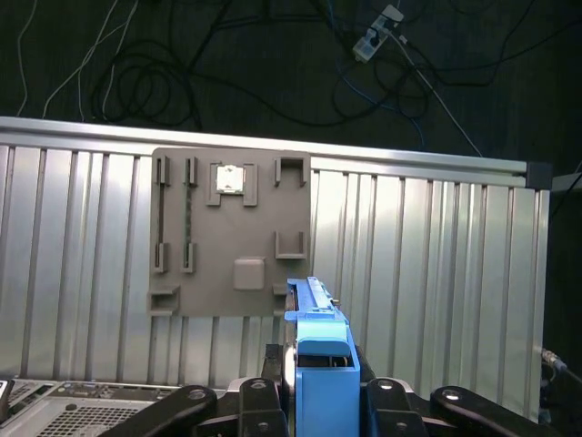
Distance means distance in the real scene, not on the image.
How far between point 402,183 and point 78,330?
1.522 ft

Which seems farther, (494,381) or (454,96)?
(454,96)

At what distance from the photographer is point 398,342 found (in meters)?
0.476

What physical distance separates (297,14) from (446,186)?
1064mm

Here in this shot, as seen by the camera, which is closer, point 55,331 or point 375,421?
point 375,421

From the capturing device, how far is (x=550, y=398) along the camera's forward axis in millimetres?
1267

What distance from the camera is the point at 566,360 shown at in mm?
1274

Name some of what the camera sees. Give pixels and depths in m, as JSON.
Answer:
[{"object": "grey slotted plate", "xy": [232, 232], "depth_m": 0.462}, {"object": "disk", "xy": [318, 320], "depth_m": 0.124}, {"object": "ribbed metal table", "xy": [436, 256], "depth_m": 0.483}]

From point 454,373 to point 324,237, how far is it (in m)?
0.252

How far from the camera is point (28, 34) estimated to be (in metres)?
1.253

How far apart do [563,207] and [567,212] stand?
0.028 meters

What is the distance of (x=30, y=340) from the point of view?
0.453 m

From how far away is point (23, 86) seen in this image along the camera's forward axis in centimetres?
124.2

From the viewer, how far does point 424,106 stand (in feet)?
4.228

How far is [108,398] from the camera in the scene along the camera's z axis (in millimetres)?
405

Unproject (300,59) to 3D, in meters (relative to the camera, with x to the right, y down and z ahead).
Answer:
(0.034, -0.579, 1.274)

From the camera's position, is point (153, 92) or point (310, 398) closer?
point (310, 398)

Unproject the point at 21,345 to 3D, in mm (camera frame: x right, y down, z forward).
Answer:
(-342, 155, 452)
